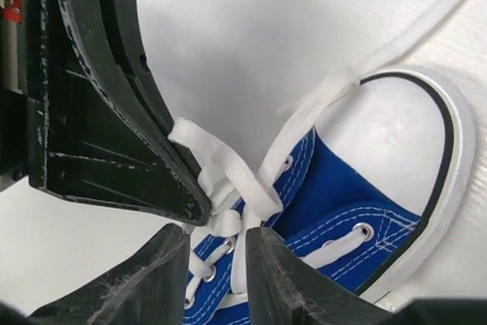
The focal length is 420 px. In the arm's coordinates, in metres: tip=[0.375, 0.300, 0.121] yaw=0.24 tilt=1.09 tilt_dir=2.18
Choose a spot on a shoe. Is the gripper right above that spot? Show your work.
Shoe: at (355, 185)
Going straight down, the gripper lands at: (294, 231)
Offset right in the image ~ 0.030 m
Offset up in the image ~ 0.021 m
Image right, in the arm's axes = (cos(yaw), sin(yaw)) = (cos(0.24), sin(0.24)) = (0.971, 0.238)
Image up, in the arm's axes = (-sin(yaw), cos(yaw)) = (-0.238, 0.971)
Move = offset right * image right + offset up * image up = 0.030 * (0.971, 0.238) + 0.021 * (-0.238, 0.971) = (0.024, 0.028) m
New position = tip + move = (0.375, 0.300) + (0.024, 0.028) = (0.399, 0.328) m
Distance to move = sqrt(0.024**2 + 0.028**2) = 0.037 m
Lined up (within 0.02 m)? 0.037 >= 0.02, so no
